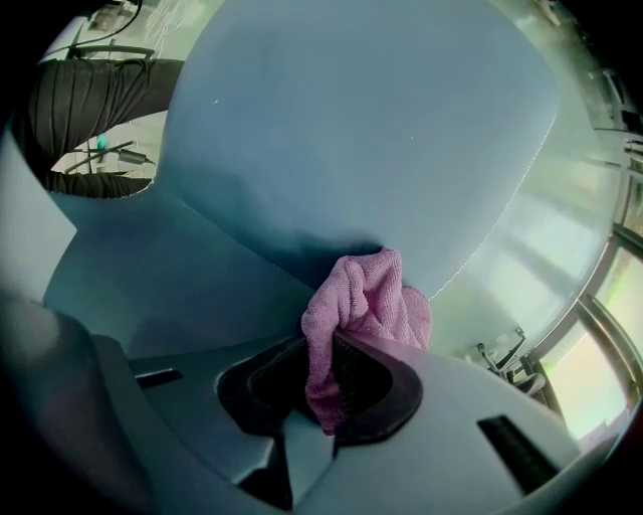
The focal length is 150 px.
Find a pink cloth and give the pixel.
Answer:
(368,297)

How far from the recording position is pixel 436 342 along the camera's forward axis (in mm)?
747
